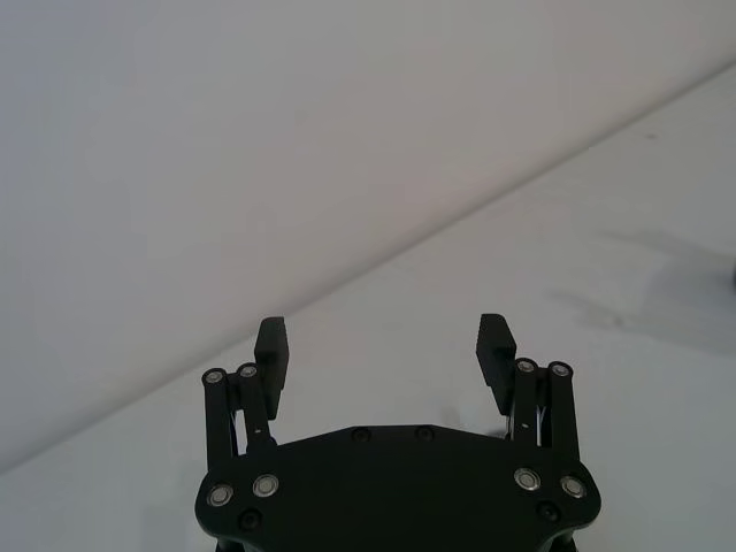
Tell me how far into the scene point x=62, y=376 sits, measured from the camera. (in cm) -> 33.2 centimeters from the camera.
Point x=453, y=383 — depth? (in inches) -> Its depth is about 12.1 inches.
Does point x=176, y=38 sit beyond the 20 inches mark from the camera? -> No
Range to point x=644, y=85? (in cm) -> Around 53.8 centimeters.
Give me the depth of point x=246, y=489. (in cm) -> The depth is 9.9 centimeters.
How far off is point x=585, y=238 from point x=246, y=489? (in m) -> I get 0.373 meters.
